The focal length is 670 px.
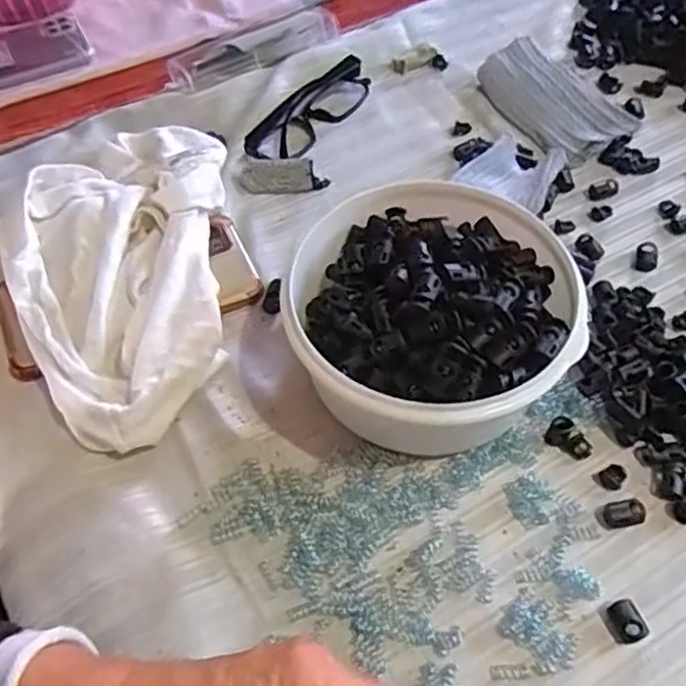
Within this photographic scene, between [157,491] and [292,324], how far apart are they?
125 millimetres

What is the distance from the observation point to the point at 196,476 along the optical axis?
38.7 centimetres

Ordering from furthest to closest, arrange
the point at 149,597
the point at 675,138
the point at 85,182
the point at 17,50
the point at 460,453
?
the point at 17,50, the point at 675,138, the point at 85,182, the point at 460,453, the point at 149,597

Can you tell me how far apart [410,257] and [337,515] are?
0.486 ft

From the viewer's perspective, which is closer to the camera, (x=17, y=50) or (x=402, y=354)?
(x=402, y=354)

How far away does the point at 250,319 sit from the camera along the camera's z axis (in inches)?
17.77

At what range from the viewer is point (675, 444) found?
384mm

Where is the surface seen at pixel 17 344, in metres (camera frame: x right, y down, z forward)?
(-0.204, 0.001, 0.423)

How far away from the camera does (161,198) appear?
1.479 ft

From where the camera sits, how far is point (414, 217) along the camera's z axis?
0.421m

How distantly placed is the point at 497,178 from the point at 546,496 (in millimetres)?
229

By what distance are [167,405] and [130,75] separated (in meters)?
0.392

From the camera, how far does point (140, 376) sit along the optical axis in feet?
1.271

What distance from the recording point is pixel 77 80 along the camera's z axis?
0.641 m

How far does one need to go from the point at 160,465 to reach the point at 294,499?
83mm

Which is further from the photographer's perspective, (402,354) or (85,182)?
(85,182)

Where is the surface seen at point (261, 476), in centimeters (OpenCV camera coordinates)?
(-4.7, 7.6, 38.5)

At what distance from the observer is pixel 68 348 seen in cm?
40.2

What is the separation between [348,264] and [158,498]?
172 mm

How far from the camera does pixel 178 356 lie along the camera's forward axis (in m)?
0.396

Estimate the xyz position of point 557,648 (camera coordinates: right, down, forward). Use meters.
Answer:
(0.105, 0.150, 0.330)

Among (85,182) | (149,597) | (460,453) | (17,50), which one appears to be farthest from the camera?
(17,50)

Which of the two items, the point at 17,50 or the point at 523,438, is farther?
the point at 17,50
